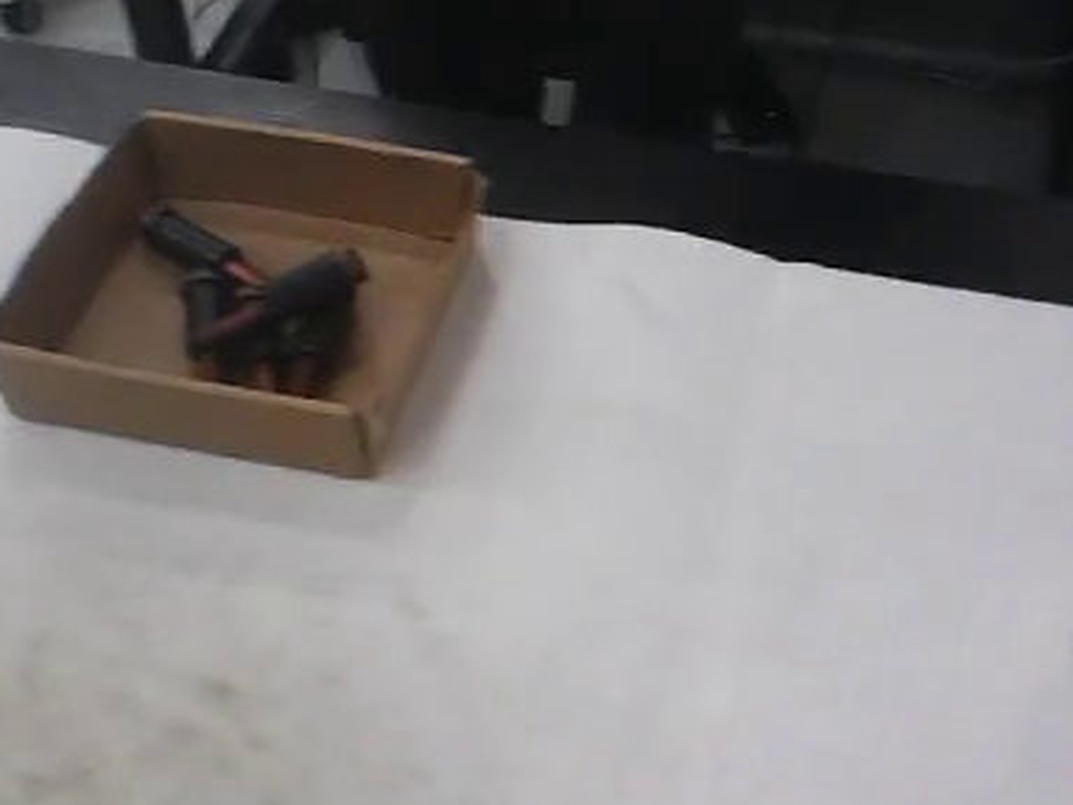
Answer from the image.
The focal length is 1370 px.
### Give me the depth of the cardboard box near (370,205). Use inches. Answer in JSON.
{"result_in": 24.6}

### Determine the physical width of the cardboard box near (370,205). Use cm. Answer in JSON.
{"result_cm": 17.0}

